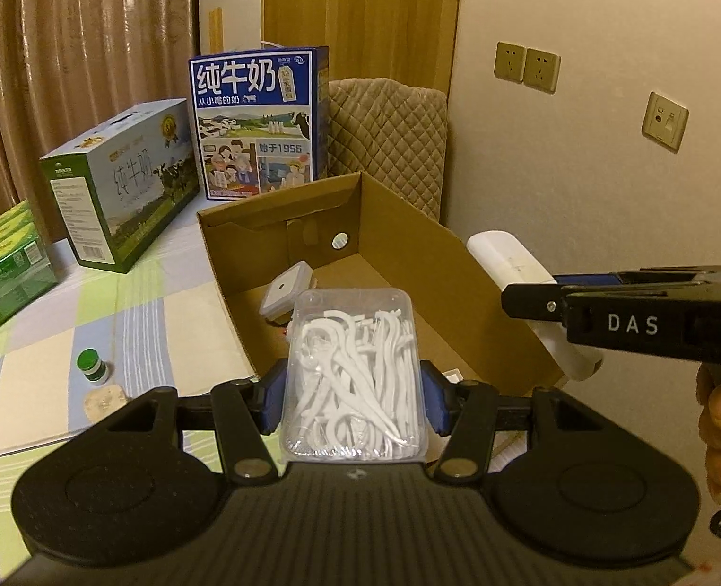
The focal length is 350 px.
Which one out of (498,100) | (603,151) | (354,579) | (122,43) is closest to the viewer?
(354,579)

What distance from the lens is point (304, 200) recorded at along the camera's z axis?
408 millimetres

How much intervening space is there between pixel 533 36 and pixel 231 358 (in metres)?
0.836

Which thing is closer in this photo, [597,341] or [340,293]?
[597,341]

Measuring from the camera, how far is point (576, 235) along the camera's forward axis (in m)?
0.681

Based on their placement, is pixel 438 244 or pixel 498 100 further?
pixel 498 100

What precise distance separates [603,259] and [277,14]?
828 millimetres

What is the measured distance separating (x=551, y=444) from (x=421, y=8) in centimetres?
89.6

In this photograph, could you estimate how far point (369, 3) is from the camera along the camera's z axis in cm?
56.0

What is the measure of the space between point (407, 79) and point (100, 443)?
0.883 meters

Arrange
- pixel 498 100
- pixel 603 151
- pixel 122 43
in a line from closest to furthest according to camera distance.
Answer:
1. pixel 603 151
2. pixel 498 100
3. pixel 122 43

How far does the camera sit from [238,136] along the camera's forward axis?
53.6cm

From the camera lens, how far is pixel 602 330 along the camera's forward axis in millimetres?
103

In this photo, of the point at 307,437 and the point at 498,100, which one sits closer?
the point at 307,437

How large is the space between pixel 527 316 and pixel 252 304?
0.340m

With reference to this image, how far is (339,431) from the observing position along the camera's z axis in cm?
11.8

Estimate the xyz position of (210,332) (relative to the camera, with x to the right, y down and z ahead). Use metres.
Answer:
(-0.178, 0.048, 0.395)

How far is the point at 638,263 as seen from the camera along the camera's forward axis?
56.3 centimetres

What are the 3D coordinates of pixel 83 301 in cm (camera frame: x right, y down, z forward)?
(-41.1, 1.7, 40.8)

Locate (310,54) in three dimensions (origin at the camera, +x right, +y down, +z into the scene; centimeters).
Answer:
(-7.3, -35.4, 43.6)

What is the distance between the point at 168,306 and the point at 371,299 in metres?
0.365

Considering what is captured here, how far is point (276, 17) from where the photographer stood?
1.632 ft

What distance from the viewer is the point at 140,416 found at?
0.077 m
